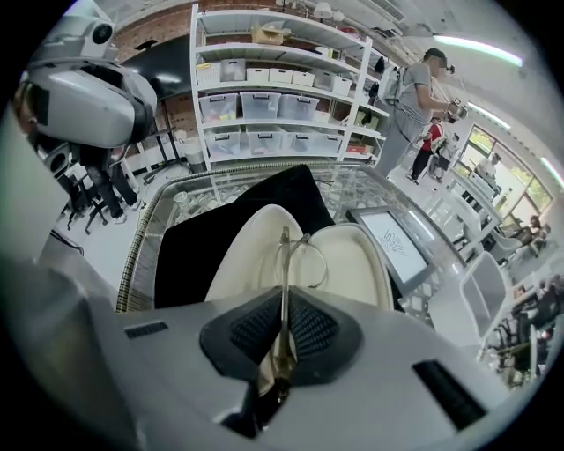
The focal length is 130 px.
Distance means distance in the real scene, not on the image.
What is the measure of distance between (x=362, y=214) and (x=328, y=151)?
6.364 ft

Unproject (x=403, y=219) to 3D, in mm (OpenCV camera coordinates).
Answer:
(261, -1, 239)

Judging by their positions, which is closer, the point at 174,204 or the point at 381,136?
the point at 174,204

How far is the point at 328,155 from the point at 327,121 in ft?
1.675

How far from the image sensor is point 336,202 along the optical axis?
0.261 m

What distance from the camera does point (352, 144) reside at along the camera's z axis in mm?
2019

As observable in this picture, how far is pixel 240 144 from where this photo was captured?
1397mm

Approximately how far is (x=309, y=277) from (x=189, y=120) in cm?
238.2

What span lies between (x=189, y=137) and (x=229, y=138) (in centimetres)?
60.7

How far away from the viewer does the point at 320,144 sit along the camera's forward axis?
65.17 inches

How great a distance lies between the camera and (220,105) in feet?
3.385

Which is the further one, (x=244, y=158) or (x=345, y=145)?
(x=345, y=145)

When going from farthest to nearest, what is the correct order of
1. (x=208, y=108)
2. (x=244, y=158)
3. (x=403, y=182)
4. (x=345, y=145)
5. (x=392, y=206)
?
(x=403, y=182)
(x=345, y=145)
(x=244, y=158)
(x=208, y=108)
(x=392, y=206)

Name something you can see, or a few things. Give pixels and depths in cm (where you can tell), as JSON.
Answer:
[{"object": "tablet", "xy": [395, 243], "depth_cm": 17.0}, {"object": "open case", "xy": [347, 256], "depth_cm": 13.4}, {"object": "person", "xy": [413, 83]}, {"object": "glasses", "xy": [294, 260]}, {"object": "black cloth", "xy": [199, 243]}]

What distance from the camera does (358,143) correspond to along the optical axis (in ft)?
6.824

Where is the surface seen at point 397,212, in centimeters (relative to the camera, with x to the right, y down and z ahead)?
(25.6, -1.8, 25.3)

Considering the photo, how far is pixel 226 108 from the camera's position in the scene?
3.571 ft

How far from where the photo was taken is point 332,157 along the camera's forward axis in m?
1.979
